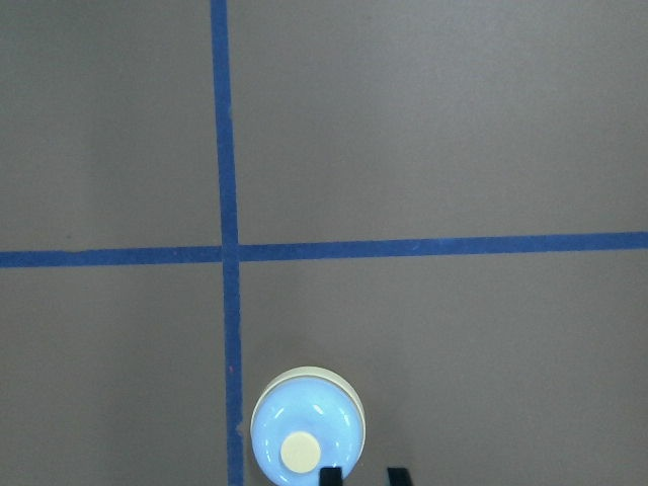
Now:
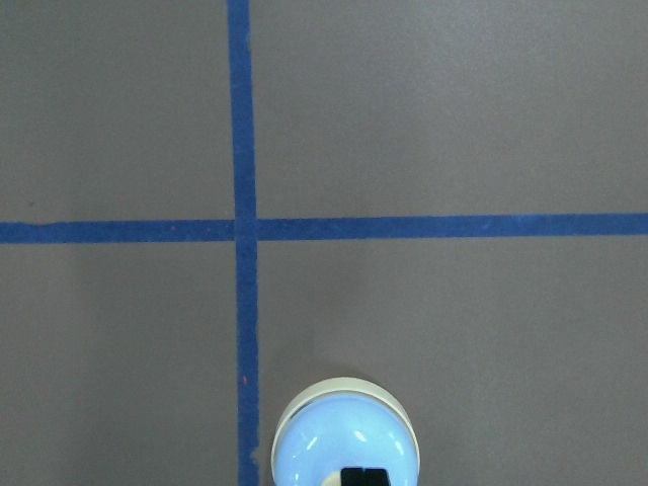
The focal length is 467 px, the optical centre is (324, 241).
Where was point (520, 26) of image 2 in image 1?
[503, 60]
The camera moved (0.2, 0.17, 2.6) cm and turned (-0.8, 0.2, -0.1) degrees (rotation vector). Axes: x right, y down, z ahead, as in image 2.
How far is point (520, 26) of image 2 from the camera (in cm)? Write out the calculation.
Same point in image 1: (503, 60)
Lens distortion: small
Without the rotation = (503, 60) rotated by (0.8, -0.2, 0.1) degrees = (502, 53)
Disparity in y = 53 − 26 = 27 px
Pixels from centre = 53 − 241 = -188 px
Depth = (focal length × move down − pixels from centre × move ahead) / disparity = (467 × 0.17 − (-188) × 2.6) / 27 = (79.39 − (-488.8)) / 27 = 568.19 / 27 = 21.0 cm
